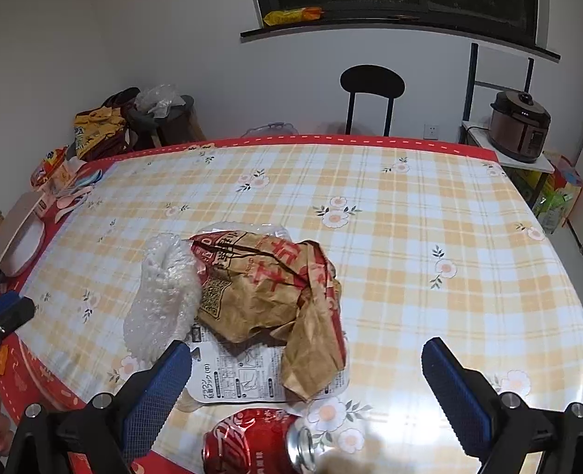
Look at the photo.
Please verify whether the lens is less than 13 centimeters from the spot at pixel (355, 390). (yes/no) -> No.
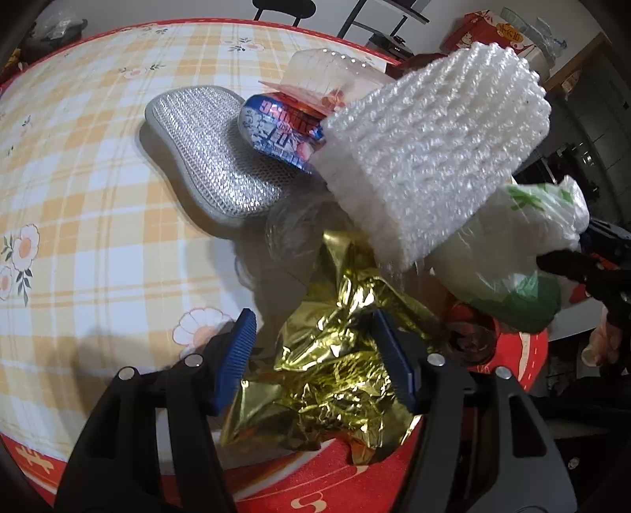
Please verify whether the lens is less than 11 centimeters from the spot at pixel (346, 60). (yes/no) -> No.
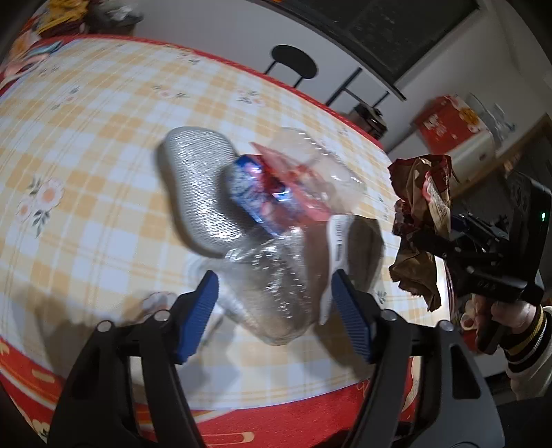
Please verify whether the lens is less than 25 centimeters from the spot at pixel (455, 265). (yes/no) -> Yes.
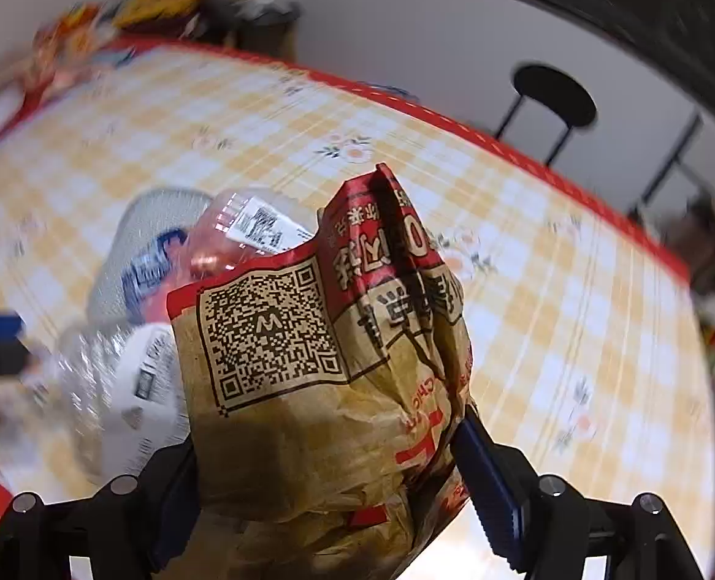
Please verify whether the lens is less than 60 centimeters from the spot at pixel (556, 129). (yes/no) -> No.
